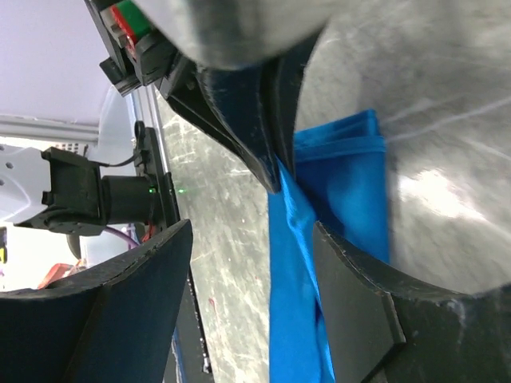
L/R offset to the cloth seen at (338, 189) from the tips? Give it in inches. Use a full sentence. I need to move sideways to line up with the cloth seen at (338, 189), and the move is 2.0 inches right.
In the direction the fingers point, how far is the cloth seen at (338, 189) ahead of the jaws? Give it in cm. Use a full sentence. The cloth seen at (338, 189) lies ahead of the gripper tips, along the gripper axis, by 4.1 centimeters.
